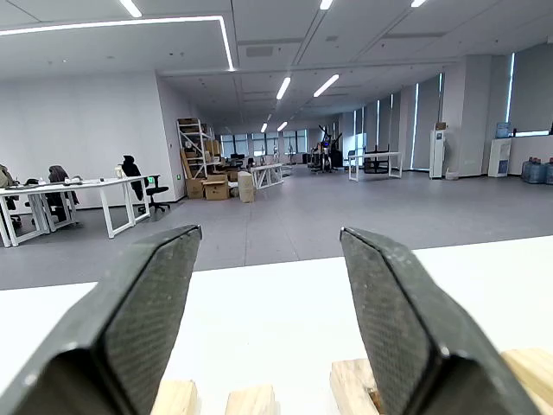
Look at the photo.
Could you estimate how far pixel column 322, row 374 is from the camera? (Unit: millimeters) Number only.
251
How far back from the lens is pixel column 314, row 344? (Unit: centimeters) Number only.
28.9
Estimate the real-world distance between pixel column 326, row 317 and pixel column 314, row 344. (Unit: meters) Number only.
0.050
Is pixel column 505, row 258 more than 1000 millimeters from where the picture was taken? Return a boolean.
False
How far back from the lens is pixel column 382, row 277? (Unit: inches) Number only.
2.7
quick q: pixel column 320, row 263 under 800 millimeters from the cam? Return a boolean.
True
